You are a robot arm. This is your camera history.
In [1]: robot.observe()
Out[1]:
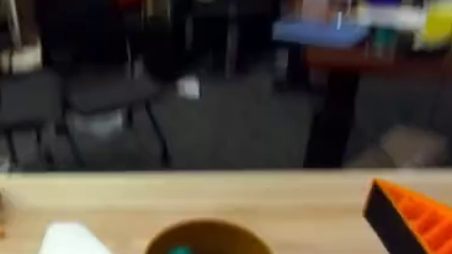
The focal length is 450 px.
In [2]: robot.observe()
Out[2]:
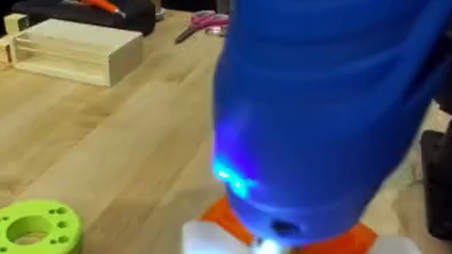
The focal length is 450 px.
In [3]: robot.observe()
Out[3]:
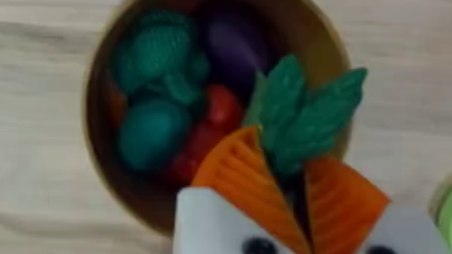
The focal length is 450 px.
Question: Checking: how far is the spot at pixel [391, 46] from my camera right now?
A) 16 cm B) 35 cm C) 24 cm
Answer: B

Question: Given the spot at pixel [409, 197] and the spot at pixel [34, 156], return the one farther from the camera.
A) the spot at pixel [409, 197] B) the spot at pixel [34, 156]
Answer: A

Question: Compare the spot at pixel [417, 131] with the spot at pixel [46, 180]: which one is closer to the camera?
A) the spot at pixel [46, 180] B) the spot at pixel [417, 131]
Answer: A

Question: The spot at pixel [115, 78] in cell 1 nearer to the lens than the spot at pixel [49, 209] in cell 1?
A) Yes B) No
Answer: B

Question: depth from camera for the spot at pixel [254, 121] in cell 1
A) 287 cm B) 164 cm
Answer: A

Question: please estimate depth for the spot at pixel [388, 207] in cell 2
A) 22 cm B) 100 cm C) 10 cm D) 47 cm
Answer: D

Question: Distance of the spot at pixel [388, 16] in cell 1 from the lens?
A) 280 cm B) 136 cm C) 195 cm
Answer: C

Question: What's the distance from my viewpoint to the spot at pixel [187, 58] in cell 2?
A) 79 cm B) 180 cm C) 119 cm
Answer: A

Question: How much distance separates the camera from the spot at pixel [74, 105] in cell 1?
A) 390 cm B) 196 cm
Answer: B

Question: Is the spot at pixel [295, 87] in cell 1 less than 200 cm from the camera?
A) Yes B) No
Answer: B

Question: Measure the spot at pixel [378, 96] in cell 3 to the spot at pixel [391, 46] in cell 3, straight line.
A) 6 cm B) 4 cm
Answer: B

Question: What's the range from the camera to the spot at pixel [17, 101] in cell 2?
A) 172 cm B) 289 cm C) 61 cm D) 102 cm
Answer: C

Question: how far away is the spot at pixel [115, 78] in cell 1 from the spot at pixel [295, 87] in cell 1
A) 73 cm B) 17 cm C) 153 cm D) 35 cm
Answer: C

